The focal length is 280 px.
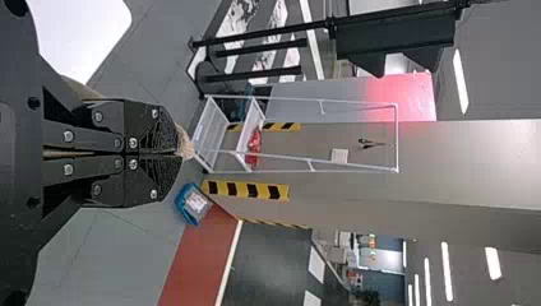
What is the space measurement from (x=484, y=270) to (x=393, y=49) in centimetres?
323.7

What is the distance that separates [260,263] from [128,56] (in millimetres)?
2965

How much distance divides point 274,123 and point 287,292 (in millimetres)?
3524

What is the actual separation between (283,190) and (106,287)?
50.55 inches

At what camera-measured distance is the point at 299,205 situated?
2.243m

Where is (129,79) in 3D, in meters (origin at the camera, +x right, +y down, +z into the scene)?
(-0.915, -0.455, 1.736)

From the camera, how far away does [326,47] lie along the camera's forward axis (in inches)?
300.65

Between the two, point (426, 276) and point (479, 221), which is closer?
point (479, 221)

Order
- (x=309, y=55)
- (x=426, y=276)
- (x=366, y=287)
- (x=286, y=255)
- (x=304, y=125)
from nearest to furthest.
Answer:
(x=304, y=125), (x=286, y=255), (x=309, y=55), (x=426, y=276), (x=366, y=287)

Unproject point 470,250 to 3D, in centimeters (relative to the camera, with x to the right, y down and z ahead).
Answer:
(281.9, 142.5, 395.6)

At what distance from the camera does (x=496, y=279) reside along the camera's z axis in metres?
3.026

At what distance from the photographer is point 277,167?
2.286 m

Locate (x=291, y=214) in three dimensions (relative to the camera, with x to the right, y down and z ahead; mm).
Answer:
(151, 565, 2485)

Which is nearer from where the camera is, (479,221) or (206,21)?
(479,221)

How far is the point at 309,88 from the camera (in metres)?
2.783

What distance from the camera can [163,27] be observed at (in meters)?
1.999

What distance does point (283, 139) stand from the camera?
7.970ft

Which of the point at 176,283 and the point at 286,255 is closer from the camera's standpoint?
the point at 176,283

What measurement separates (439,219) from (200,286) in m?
2.015

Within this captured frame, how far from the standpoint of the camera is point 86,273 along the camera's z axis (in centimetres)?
147.2

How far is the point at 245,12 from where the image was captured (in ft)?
10.367

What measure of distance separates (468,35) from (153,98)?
464.4 cm

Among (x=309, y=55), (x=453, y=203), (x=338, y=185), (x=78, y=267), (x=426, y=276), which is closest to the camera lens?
(x=78, y=267)
